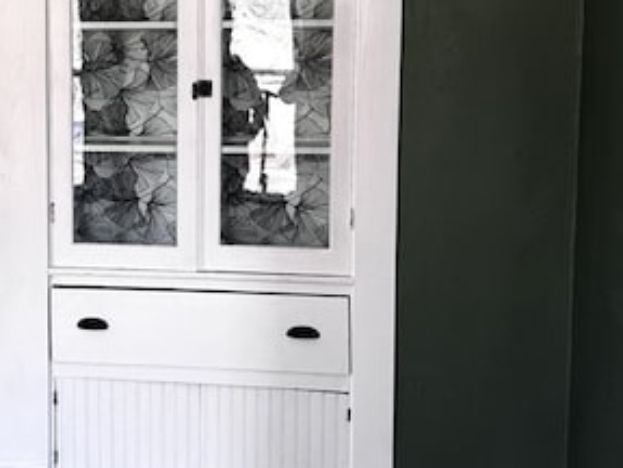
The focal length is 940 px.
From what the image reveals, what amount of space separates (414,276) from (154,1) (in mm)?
1087

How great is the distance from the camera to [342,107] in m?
2.67

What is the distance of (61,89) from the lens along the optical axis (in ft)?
8.75

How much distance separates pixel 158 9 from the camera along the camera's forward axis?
2656mm

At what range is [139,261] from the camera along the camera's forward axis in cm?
276

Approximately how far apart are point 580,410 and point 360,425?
0.59m

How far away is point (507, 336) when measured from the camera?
9.17 ft

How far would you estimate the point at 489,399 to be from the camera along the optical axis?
282cm

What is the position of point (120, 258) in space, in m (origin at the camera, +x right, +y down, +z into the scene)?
(-0.57, 0.08, 2.76)

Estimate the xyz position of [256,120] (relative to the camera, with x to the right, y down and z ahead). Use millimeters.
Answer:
(-160, -330, 2709)

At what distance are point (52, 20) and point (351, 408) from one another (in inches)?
55.9

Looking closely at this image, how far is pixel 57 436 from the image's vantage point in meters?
2.85

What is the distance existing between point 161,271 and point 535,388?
3.63ft

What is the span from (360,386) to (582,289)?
663 mm

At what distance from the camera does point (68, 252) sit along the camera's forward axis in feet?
9.02

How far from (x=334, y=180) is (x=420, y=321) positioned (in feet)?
1.54

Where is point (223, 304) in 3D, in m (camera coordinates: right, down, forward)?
(-0.26, 0.20, 2.77)

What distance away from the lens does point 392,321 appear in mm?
2770
